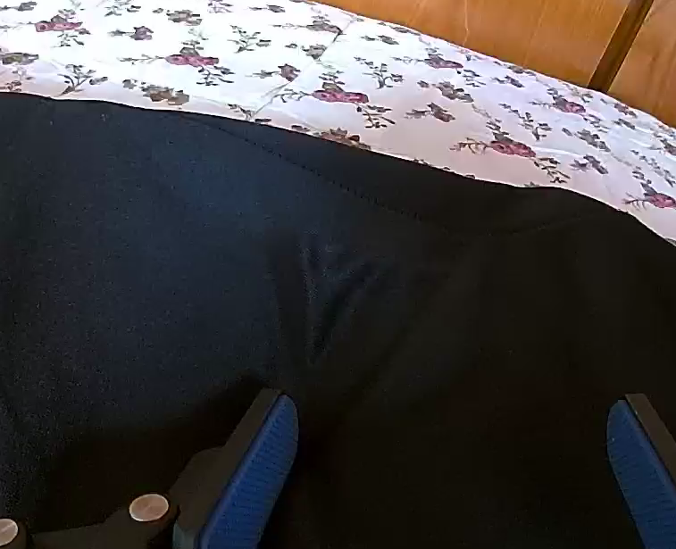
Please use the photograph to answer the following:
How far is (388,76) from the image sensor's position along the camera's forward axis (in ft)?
1.065

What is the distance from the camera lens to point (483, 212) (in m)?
0.176

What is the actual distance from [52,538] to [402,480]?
0.239 ft

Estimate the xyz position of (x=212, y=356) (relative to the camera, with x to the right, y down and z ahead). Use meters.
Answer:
(-0.030, 0.019, 0.126)

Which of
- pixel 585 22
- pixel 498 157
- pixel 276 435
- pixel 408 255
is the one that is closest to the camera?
pixel 276 435

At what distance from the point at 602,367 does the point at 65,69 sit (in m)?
0.275

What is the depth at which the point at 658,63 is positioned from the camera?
1.393 feet

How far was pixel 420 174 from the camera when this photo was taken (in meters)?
0.183

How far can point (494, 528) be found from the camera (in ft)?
0.348

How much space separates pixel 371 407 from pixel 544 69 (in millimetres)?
436

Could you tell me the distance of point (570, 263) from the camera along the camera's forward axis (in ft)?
0.543

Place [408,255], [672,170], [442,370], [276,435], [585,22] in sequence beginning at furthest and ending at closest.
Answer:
[585,22]
[672,170]
[408,255]
[442,370]
[276,435]

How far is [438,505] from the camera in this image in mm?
109

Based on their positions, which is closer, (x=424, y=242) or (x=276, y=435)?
(x=276, y=435)

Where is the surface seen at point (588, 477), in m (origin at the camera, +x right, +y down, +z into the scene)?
(0.058, 0.050, 0.116)

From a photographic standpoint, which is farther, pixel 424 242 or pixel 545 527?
pixel 424 242

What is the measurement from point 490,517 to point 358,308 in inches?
2.46

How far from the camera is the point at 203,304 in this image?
0.133 meters

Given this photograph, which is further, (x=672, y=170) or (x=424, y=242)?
(x=672, y=170)

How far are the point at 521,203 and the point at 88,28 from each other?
27.4cm

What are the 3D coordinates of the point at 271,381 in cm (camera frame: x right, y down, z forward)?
(-1.6, 2.5, 12.6)

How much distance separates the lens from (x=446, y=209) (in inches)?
6.87

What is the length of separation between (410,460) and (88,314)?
0.267 feet
